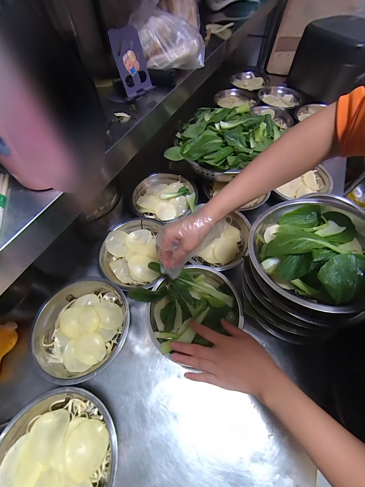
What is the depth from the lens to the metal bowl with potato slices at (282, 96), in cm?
83.8
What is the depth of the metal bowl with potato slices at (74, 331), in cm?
40.5
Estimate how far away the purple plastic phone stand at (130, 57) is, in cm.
32.4
